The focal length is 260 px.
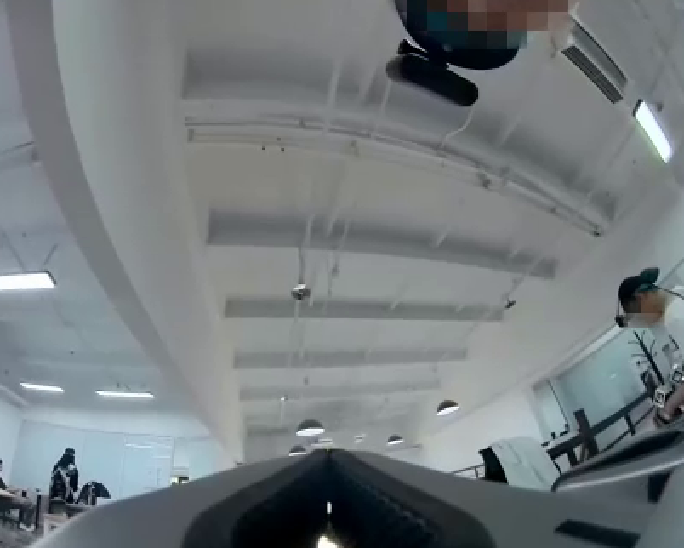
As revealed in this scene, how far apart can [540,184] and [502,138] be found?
82.5 centimetres

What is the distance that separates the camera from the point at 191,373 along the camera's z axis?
2081mm

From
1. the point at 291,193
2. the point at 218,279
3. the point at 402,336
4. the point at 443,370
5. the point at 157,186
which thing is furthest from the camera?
the point at 443,370

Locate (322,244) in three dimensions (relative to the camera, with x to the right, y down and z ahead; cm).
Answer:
(-22.5, -34.9, 300.5)

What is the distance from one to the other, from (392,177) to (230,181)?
5.309ft

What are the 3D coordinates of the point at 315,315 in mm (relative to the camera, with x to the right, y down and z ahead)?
(-411, 647, 3949)

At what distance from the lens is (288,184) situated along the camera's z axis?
2537 millimetres

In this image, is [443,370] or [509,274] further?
[443,370]

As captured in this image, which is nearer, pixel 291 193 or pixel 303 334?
pixel 291 193

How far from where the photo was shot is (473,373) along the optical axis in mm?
5672

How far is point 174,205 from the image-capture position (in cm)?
175.2

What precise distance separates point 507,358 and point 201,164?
6514 mm

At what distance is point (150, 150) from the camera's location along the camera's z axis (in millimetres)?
1269

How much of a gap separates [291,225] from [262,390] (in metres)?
4.164

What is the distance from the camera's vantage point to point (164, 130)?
1.426 m

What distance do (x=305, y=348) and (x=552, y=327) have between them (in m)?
5.091

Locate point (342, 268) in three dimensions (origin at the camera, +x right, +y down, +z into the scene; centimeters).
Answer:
(1.2, -8.3, 351.1)

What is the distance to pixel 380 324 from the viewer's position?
14.824 feet

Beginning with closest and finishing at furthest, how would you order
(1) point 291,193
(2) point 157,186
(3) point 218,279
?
(2) point 157,186 → (1) point 291,193 → (3) point 218,279

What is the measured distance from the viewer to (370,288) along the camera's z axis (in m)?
3.904

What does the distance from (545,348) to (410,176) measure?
467.6 centimetres

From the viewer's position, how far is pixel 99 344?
3.450m

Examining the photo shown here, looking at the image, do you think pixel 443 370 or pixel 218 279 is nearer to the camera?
pixel 218 279
